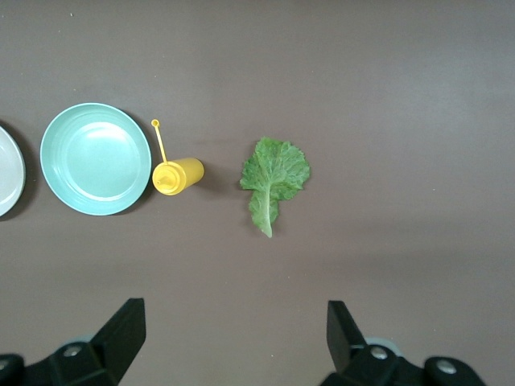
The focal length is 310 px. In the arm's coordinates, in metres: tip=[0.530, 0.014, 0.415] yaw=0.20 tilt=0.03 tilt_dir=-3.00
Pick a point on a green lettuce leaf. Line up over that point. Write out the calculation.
Green lettuce leaf: pixel (276, 172)
Where the gripper would land: (257, 202)
Gap right in the image ≈ 0.035 m
Gap up in the image ≈ 0.053 m
Image right, in the arm's axes = (cos(yaw), sin(yaw)) = (cos(0.20), sin(0.20)) = (0.980, 0.199)
Image up, in the arm's axes = (-sin(yaw), cos(yaw)) = (-0.199, 0.980)
Move = gap right × image right + gap up × image up = 0.035 × (0.980, 0.199) + 0.053 × (-0.199, 0.980) = (0.024, 0.059) m
Goal = tip + move = (0.530, 0.014) + (0.024, 0.059) = (0.554, 0.073) m
Distance to move = √(0.024² + 0.059²) = 0.064 m
Already lined up (within 0.02 m)? 0.064 ≥ 0.02, so no
